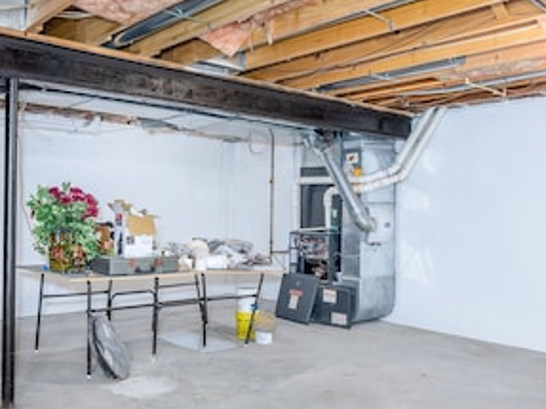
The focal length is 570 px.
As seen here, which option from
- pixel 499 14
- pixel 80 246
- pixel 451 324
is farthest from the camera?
pixel 451 324

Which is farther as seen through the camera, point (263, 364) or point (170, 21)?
point (263, 364)

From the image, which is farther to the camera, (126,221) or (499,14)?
(126,221)

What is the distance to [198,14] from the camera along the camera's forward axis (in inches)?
129

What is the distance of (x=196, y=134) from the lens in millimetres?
7322

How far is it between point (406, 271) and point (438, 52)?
295 cm

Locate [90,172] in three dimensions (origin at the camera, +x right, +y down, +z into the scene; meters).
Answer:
(-2.14, -0.37, 6.50)

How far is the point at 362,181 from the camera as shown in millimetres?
6095

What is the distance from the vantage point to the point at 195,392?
3.76 meters

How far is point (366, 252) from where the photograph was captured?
6.03 m

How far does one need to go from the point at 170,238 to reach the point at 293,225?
1717mm

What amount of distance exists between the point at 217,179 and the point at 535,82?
4.13m

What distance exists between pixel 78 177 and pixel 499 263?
4.57m

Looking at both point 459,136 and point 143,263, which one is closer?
point 143,263

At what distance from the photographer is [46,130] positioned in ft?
20.2

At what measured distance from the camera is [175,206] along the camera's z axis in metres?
7.31

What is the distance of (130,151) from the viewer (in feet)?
22.6

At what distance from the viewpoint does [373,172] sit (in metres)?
6.15

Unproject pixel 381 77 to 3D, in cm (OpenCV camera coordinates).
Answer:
(84, -99, 455)

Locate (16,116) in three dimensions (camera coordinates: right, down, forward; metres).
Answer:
(-1.57, -0.53, 3.40)

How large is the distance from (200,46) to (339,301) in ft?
10.5

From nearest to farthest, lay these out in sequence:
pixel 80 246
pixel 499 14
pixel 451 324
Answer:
pixel 499 14, pixel 80 246, pixel 451 324

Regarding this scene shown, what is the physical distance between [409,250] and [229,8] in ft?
12.8
